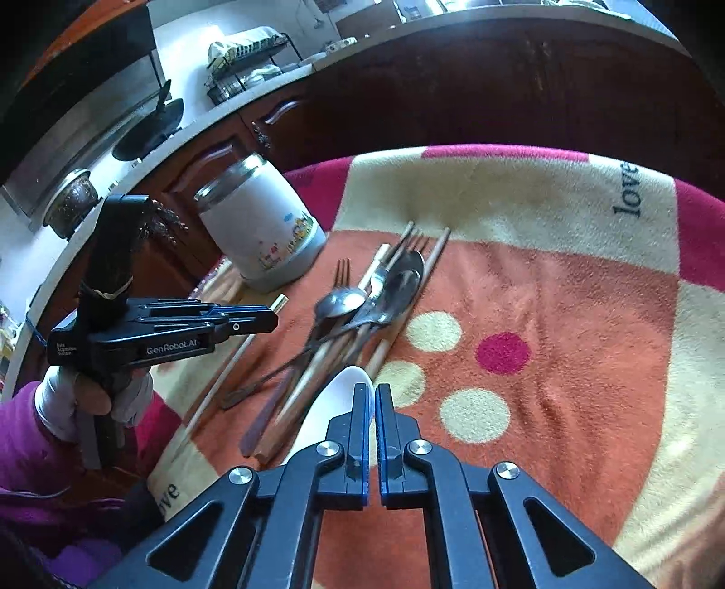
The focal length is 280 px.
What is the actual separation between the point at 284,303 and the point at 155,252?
66.6 cm

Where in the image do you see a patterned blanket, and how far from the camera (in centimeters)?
(566, 280), 15.3 centimeters

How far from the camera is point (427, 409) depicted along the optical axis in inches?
5.98

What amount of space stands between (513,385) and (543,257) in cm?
9.9

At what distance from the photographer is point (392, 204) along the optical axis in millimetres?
266

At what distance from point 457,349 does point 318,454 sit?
0.381 ft

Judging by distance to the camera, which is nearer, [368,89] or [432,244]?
[432,244]

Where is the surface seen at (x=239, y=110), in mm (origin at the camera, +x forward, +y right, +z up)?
(647, -409, 691)

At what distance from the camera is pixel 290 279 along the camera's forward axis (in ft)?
0.922

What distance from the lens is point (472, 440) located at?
0.130 metres

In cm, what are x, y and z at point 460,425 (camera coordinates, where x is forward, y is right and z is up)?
(13.8, 5.2, -5.6)

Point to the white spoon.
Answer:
[334, 407]

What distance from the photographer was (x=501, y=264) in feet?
0.606

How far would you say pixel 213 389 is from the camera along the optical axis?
0.234 metres

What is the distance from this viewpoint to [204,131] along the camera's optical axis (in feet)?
1.959

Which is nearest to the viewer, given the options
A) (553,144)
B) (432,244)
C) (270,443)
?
(270,443)

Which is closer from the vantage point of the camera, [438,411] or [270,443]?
[438,411]

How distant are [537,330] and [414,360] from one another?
0.265ft

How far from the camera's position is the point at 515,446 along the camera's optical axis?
118 millimetres
